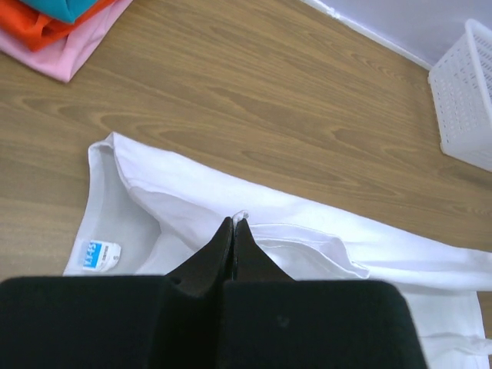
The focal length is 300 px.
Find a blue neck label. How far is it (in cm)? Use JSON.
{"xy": [101, 254], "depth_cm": 25.6}
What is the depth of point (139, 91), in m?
0.317
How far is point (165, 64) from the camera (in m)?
0.341
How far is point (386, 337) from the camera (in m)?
0.029
